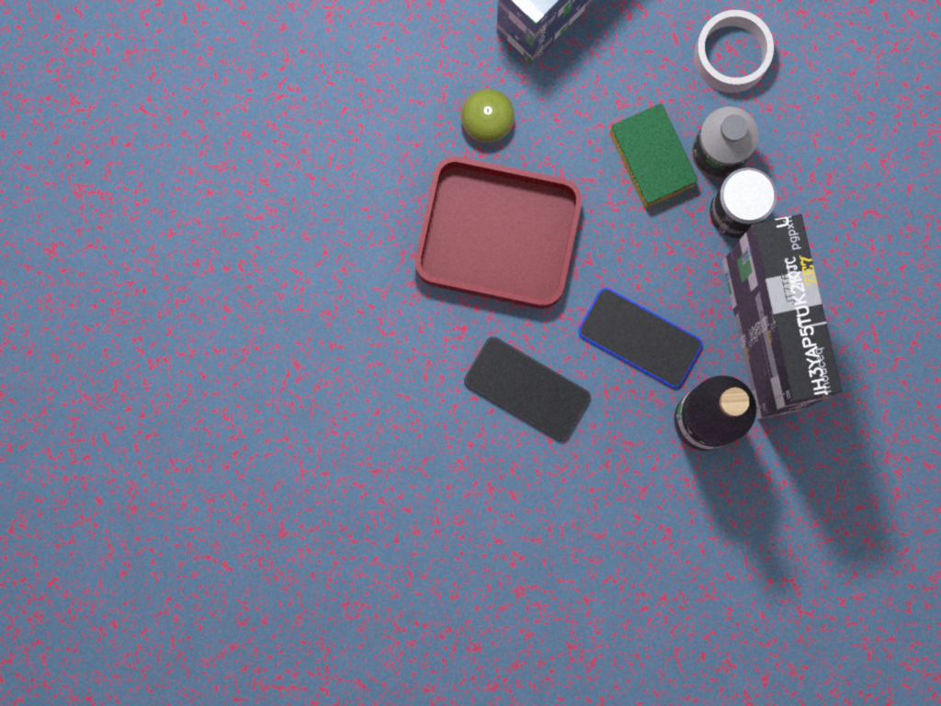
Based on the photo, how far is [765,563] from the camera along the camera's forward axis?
258.3cm

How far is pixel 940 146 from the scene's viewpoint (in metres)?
2.631

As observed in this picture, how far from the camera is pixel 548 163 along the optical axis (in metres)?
2.630

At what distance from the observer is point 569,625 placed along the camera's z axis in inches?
101.44

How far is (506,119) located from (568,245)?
0.169 metres

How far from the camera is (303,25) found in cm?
264.8

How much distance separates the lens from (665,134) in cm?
259.6

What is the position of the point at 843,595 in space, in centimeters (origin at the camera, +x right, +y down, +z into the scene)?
(44.8, 29.1, 257.9)

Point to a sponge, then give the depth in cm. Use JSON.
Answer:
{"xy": [653, 155], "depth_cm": 259.3}

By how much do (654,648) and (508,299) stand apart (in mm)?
454

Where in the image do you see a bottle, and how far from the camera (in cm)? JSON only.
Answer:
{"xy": [715, 413], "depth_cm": 236.4}

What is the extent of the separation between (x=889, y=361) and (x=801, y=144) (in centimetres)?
28.6

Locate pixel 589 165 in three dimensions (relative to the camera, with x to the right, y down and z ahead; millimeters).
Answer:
(146, -229, 2630)

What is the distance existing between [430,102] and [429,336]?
0.289 m

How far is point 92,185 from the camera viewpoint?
2.629 m

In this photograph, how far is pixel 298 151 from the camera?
103.64 inches
